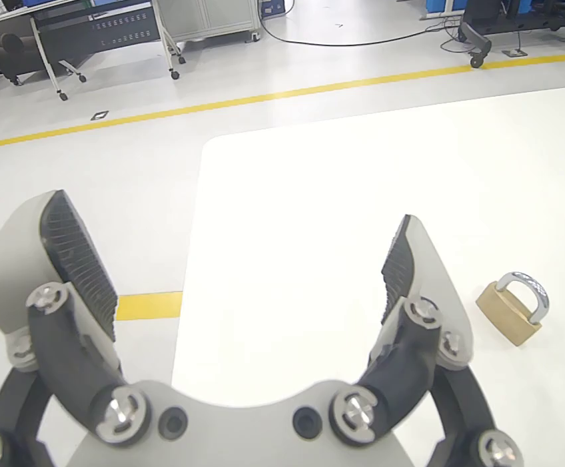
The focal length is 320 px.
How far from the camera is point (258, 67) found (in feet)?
8.068

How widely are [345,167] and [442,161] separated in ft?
0.402

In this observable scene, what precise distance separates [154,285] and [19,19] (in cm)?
329.4

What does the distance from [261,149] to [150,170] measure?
4.798 ft

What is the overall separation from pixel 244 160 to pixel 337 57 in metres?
2.353

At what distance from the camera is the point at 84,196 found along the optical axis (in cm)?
164.4

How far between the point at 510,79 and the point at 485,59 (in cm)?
29.0

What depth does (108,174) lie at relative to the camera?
1.745 metres

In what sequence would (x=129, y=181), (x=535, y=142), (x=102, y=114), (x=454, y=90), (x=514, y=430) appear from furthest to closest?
(x=102, y=114)
(x=454, y=90)
(x=129, y=181)
(x=535, y=142)
(x=514, y=430)

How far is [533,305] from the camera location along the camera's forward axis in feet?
0.991

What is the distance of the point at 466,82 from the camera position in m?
1.937

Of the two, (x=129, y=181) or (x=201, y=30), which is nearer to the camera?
(x=129, y=181)

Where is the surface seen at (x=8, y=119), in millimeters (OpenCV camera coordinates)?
(-2437, -996, 2450)

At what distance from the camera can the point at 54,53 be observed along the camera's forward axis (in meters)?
2.543

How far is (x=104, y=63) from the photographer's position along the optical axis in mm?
3026

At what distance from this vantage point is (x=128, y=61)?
2980 mm

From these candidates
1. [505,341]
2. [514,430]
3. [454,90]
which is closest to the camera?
[514,430]

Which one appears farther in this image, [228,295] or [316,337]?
[228,295]

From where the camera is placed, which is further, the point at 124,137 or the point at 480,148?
the point at 124,137

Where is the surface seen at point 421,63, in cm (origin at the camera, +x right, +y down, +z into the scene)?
(96.4, -116.8, 217.7)

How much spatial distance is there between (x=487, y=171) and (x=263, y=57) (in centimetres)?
263.6

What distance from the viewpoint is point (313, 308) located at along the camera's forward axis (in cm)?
31.7

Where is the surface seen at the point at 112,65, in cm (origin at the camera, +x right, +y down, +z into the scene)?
(-174.1, -171.4, 293.7)
